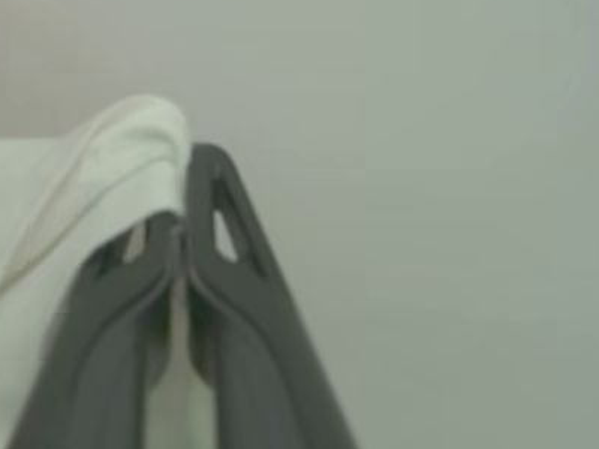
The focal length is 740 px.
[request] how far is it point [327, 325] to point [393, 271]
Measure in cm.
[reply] Approximately 4.0 centimetres
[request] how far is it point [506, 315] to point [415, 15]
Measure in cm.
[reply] Approximately 13.9 centimetres
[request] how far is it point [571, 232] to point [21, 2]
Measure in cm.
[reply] Approximately 24.3 centimetres
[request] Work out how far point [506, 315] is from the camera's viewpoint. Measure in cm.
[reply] Approximately 34.1 centimetres
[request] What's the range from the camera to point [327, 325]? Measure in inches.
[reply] Approximately 13.7 inches
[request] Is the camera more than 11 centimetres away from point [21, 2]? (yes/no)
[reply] Yes
